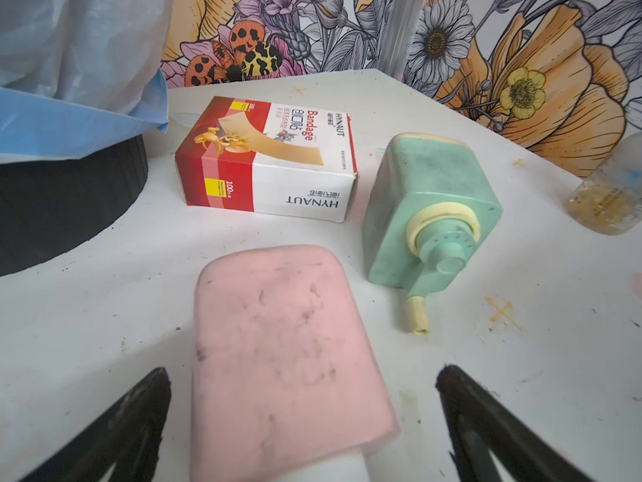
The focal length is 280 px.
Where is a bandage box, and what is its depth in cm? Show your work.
Position in the image: (273, 159)
Edges: (179, 147), (356, 168)
Span in the image = sqrt((356 - 179)^2 + (168 - 147)^2) = 178 px
Physical span ≈ 13.2 cm
Distance = focal length * physical span / span in the image = 280 * 13.2 / 178 = 20.8 cm
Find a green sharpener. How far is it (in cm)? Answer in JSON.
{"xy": [431, 211], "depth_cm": 13.9}
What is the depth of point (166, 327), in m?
0.158
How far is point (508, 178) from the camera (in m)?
0.309
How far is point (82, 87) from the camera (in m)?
0.143
